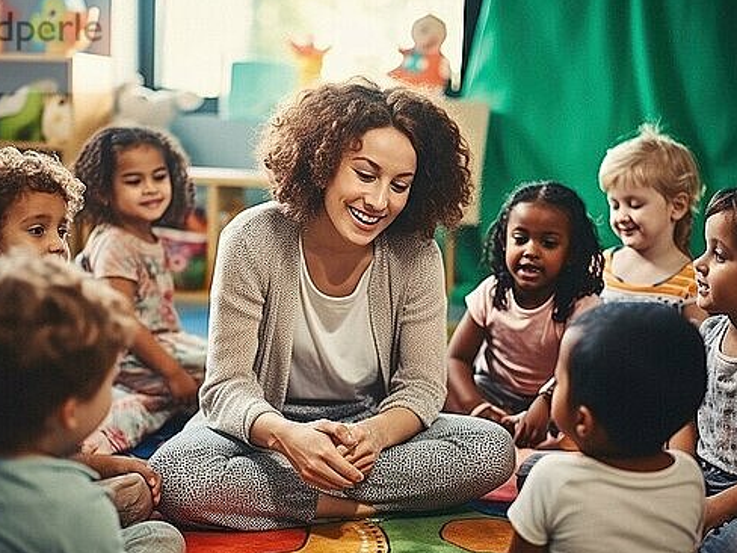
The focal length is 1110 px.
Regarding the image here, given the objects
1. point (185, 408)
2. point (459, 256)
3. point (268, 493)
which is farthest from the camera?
point (459, 256)

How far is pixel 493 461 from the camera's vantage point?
6.29ft

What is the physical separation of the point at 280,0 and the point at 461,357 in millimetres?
2131

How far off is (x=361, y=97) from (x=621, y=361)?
0.83 metres

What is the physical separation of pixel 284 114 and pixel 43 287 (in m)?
0.92

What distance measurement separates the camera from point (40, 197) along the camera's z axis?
169 cm

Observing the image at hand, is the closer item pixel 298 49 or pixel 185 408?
pixel 185 408

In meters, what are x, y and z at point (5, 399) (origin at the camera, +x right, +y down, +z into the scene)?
(-0.36, 0.12, 1.08)

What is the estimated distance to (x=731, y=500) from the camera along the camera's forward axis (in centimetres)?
161

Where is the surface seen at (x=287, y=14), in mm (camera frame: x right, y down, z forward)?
(-299, -970, 4128)

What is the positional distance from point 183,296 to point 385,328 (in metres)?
2.19

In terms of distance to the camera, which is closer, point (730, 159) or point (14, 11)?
point (730, 159)

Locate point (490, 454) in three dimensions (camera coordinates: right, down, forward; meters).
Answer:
(0.21, 0.30, 1.92)

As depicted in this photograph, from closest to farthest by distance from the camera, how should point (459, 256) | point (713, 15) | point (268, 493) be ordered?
point (268, 493)
point (713, 15)
point (459, 256)

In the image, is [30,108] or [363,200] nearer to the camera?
[363,200]

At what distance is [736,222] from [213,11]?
3.00 m

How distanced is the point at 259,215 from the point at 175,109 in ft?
8.10

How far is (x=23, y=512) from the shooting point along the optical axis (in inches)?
41.8

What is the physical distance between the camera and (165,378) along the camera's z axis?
7.85ft

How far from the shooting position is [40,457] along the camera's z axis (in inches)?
43.6

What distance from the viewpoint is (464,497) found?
1.92 metres

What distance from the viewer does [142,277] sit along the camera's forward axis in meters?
2.47

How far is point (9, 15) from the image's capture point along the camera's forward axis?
419 cm
